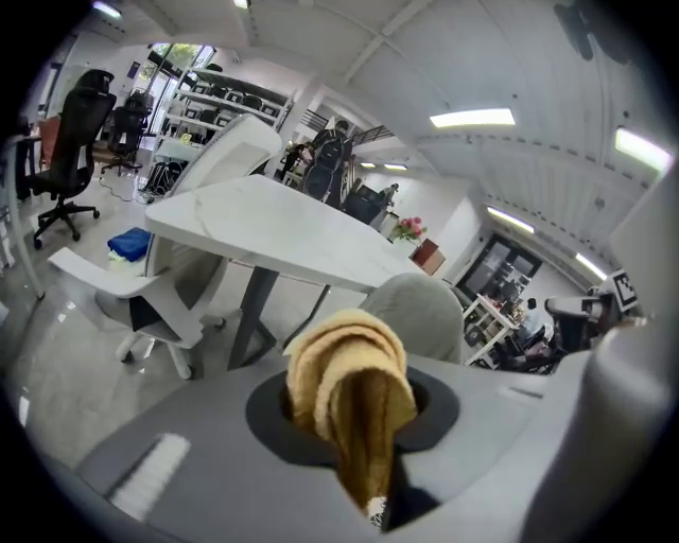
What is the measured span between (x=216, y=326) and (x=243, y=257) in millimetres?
848

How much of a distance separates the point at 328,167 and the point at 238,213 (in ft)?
6.351

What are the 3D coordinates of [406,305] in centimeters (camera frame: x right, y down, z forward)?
(10.1, 6.0, 24.1)

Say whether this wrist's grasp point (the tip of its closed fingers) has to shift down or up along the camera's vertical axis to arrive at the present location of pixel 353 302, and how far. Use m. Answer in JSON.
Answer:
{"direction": "down", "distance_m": 0.295}

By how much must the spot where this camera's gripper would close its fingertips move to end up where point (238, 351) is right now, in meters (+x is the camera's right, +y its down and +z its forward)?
(-0.351, 0.219, 0.324)

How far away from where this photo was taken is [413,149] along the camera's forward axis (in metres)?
2.898

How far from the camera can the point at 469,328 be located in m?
2.431

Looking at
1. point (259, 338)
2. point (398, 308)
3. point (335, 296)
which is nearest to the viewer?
point (398, 308)

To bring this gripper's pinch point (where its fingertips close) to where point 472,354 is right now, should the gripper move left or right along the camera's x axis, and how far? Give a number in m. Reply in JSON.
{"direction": "right", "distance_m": 1.993}

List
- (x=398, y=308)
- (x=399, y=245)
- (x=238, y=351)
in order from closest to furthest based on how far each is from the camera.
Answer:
(x=398, y=308) < (x=238, y=351) < (x=399, y=245)

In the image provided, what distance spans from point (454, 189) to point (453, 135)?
1.413 m

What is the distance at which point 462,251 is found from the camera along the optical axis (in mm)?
3901

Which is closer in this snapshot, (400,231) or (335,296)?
(400,231)

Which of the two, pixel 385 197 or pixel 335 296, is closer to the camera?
pixel 335 296

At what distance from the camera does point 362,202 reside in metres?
2.106

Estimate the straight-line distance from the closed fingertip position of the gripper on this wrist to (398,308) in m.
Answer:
0.147

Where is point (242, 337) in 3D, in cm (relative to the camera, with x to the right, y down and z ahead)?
(-30.5, 21.0, 41.5)

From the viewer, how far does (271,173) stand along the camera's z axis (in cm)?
250.7

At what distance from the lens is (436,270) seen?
3.733 m

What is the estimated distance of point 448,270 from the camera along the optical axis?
4181mm

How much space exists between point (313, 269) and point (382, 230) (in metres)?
4.551

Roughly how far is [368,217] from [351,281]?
2179mm

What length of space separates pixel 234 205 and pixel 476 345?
367.8 cm

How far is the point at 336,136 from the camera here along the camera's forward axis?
5.323 ft

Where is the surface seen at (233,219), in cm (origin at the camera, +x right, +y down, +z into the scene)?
(-14.2, -6.4, 17.9)

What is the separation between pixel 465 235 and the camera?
11.762ft

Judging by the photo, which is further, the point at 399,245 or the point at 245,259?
the point at 399,245
